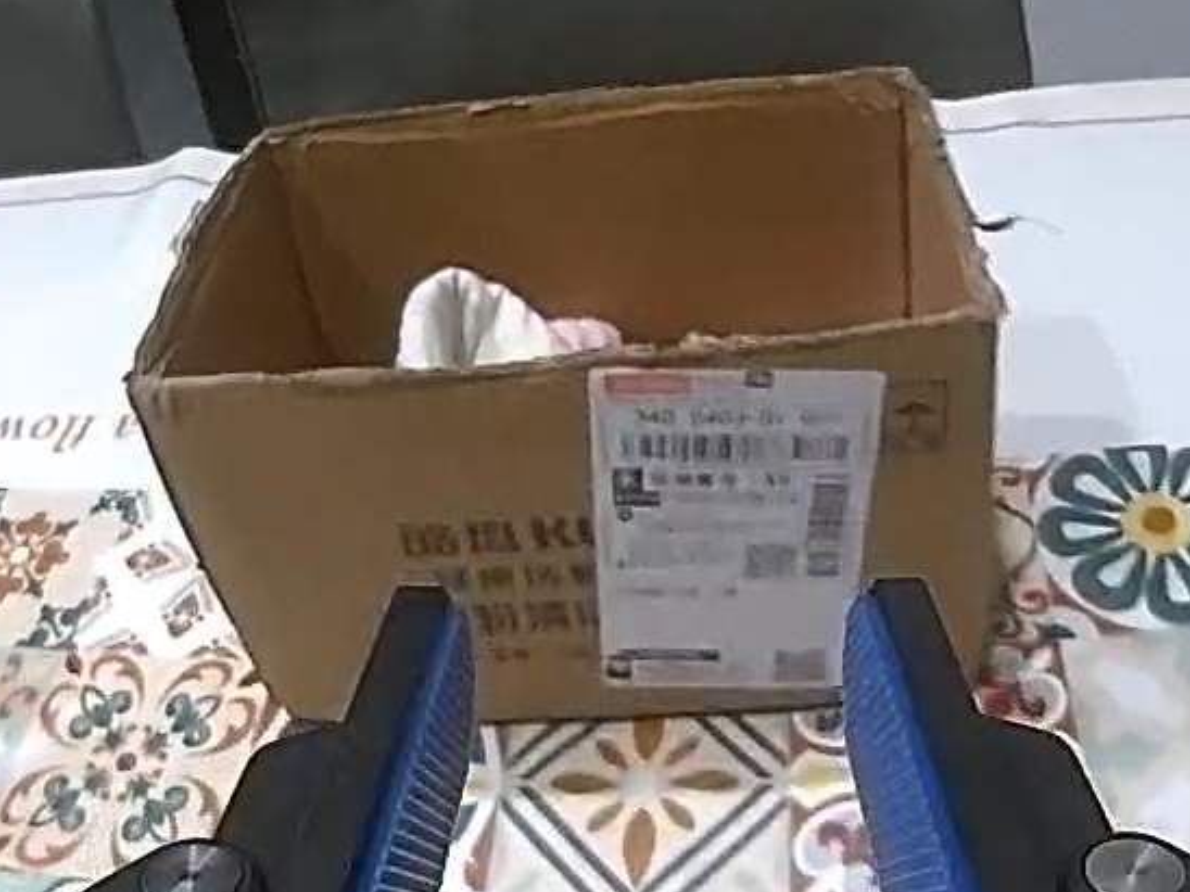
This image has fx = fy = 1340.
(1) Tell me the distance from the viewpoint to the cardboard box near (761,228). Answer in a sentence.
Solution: It's about 469 mm away.
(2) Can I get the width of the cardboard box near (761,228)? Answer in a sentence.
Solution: I'd say 224 mm.
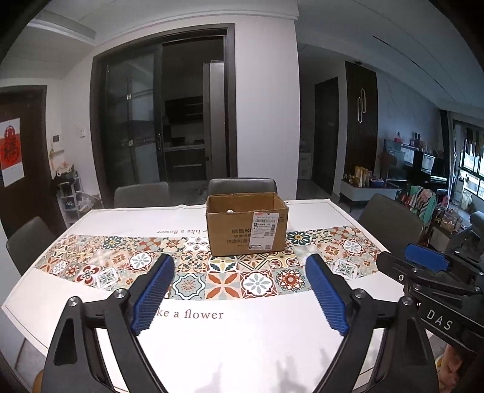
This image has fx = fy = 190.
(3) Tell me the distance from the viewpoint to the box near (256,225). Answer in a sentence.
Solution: It's about 520 mm away.
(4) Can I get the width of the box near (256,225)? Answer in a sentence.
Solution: I'd say 228 mm.
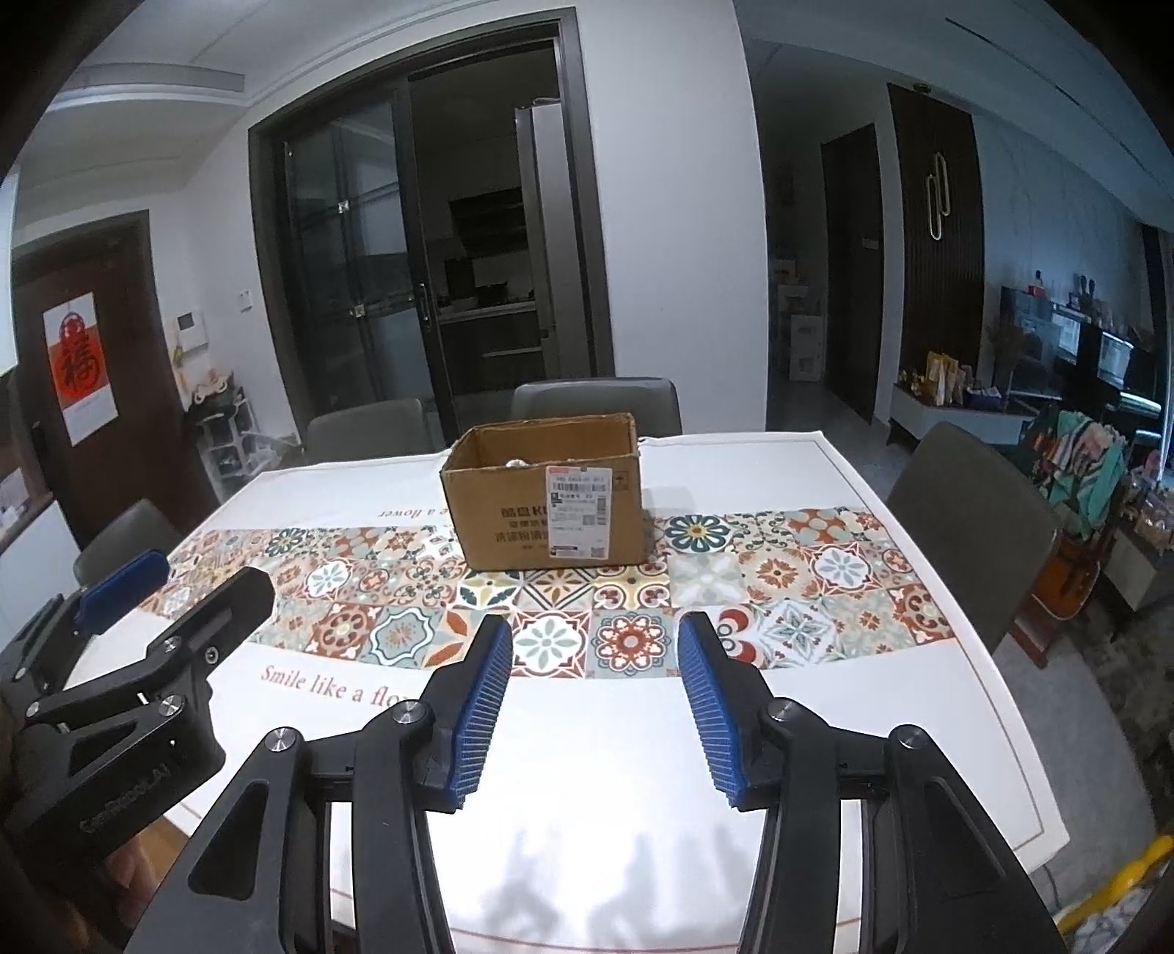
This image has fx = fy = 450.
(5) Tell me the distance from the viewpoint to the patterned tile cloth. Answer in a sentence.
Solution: It's about 493 mm away.
